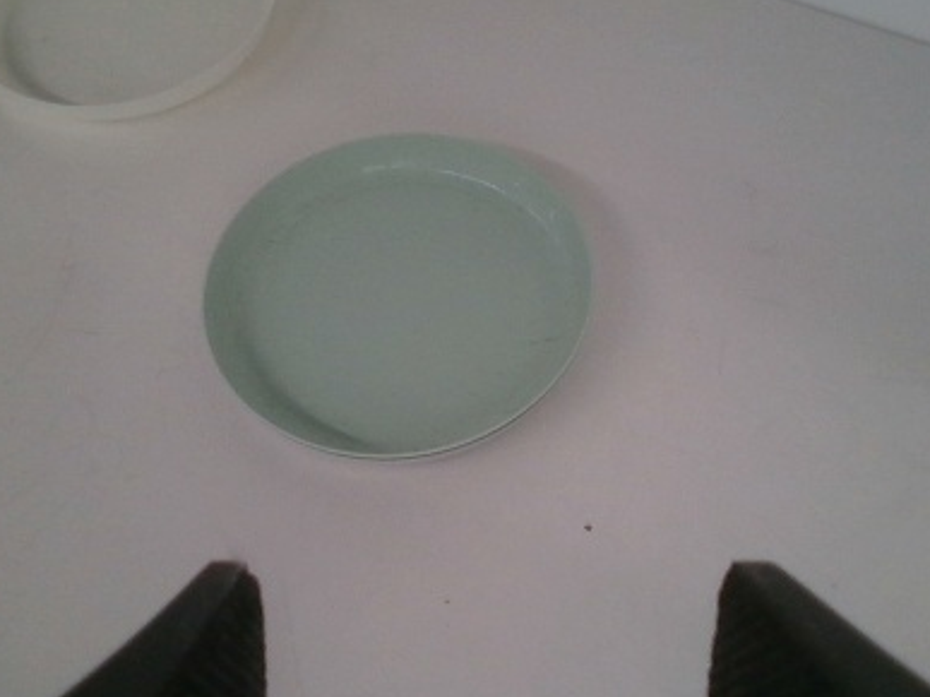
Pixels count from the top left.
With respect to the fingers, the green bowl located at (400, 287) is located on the left.
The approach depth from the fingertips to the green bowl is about sixteen inches.
